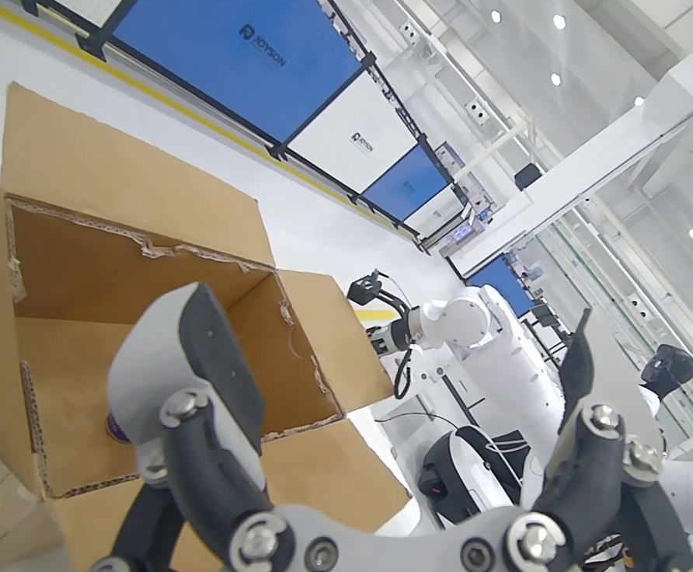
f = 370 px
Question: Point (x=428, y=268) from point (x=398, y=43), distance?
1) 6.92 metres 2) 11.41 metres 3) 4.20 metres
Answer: 3) 4.20 metres

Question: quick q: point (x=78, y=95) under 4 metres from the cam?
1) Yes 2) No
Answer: 1) Yes

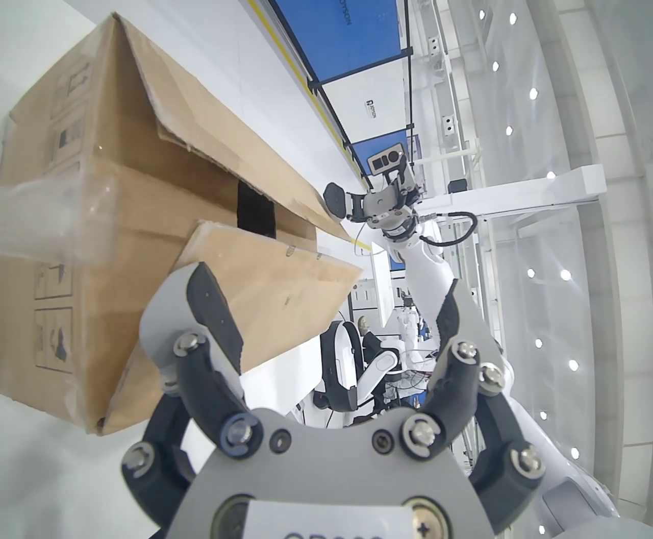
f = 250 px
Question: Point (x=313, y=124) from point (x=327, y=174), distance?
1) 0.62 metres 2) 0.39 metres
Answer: 1) 0.62 metres

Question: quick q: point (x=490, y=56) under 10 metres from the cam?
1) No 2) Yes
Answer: 2) Yes

